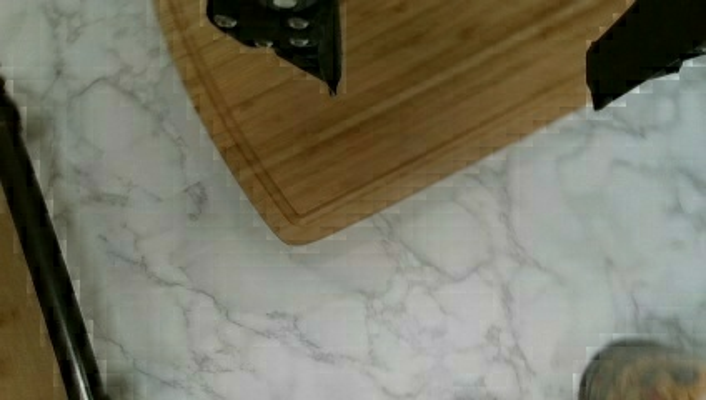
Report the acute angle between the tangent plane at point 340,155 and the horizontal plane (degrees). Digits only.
2

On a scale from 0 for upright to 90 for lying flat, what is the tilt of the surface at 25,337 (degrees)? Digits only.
0

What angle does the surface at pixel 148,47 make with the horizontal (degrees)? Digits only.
0

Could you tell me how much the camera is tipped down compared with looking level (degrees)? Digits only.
84

